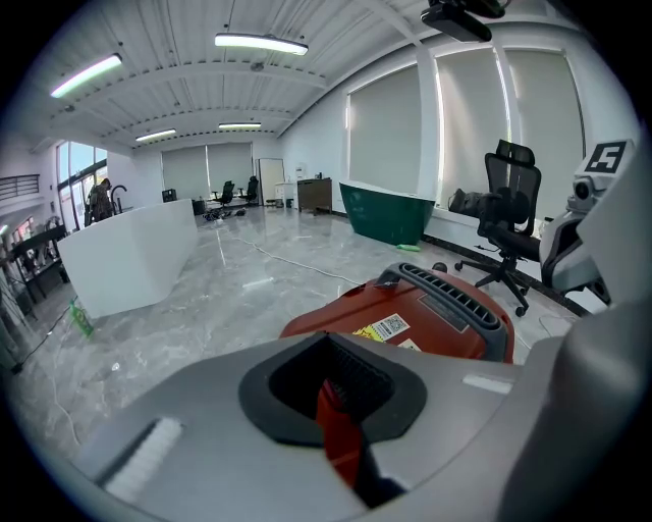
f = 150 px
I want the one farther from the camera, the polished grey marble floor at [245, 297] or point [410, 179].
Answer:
point [410, 179]
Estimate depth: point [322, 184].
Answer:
3.09 m
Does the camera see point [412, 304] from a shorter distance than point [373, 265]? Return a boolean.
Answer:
true
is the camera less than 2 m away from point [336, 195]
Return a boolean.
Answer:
false
